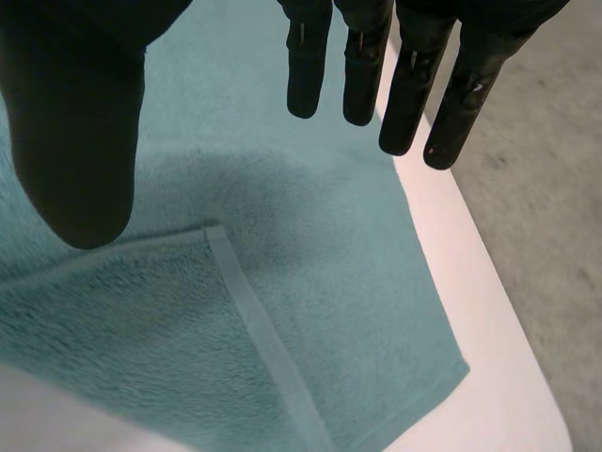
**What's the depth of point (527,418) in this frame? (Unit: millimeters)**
Around 464 millimeters.

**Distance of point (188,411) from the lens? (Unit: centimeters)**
It's roughly 19.8 centimeters from the lens.

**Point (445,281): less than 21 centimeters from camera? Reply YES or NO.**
NO

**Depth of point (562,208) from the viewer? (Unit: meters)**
0.535 meters.

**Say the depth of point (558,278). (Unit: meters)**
It's roughly 0.549 meters from the lens.

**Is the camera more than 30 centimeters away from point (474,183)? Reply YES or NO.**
YES

